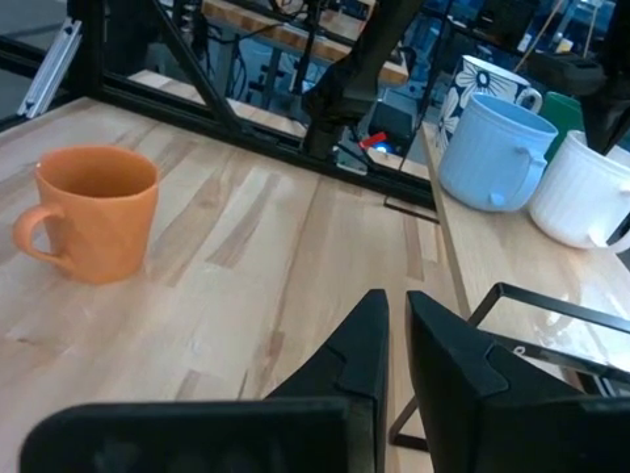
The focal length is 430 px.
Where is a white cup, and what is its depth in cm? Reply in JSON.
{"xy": [593, 185], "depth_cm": 37.4}
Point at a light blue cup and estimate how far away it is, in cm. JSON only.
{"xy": [491, 170], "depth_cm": 37.4}
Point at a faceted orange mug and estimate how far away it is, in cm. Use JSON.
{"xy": [95, 179], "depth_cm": 37.5}
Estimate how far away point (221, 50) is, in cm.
167.7
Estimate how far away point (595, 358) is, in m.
0.279
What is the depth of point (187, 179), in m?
0.551
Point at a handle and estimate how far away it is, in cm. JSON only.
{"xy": [40, 212], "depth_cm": 30.5}
